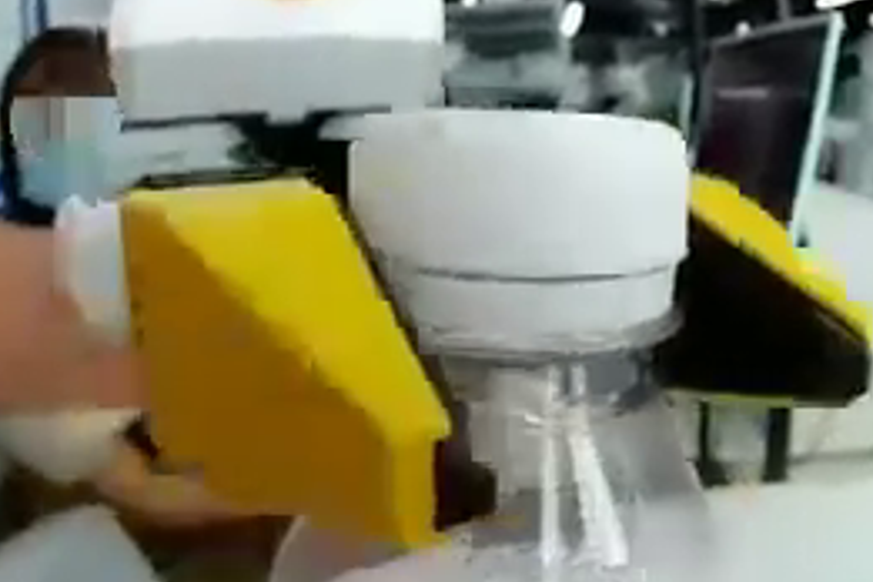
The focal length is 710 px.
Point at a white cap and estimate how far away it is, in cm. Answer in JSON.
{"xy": [516, 225], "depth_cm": 6.5}
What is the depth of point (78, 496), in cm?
69.0
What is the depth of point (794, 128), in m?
0.548
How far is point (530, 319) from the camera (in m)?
0.067
